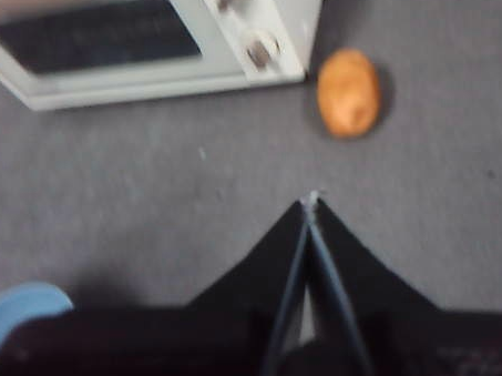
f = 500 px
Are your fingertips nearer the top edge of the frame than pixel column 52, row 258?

Yes.

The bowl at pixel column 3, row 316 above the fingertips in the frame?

No.

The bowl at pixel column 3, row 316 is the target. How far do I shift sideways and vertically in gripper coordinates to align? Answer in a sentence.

Move 25.4 cm to the left and 23.2 cm down.

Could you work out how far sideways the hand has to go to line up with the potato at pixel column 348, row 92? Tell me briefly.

3.3 cm to the right, more or less.

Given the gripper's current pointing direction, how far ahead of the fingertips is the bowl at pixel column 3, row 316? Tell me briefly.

Around 21.0 cm to go.

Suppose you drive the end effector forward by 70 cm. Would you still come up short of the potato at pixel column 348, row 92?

No.

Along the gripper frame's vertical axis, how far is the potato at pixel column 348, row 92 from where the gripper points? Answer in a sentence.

Shift 7.2 cm down.

